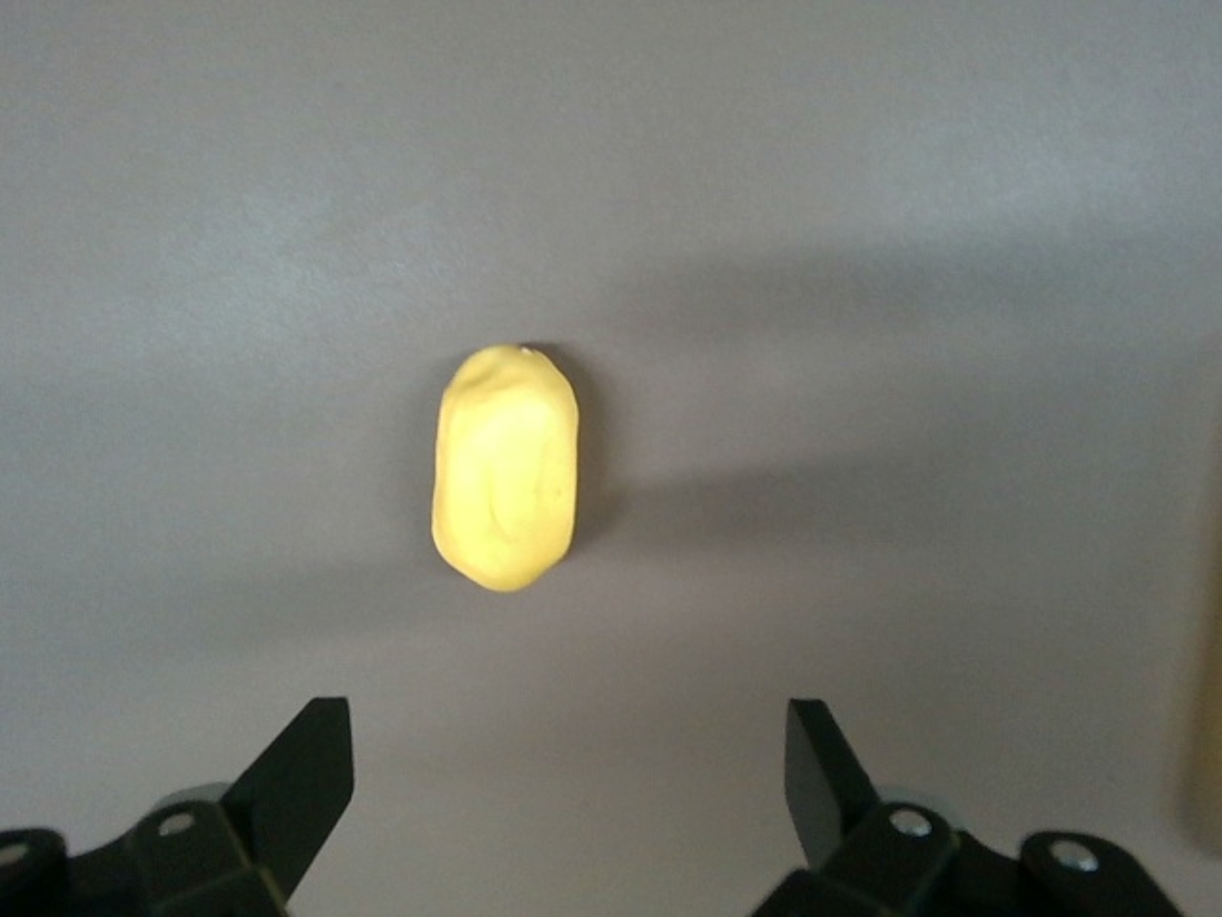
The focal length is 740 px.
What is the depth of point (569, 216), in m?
0.27
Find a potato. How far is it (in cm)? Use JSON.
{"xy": [506, 469], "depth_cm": 25.2}
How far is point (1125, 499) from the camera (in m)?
0.30
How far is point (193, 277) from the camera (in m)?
0.28
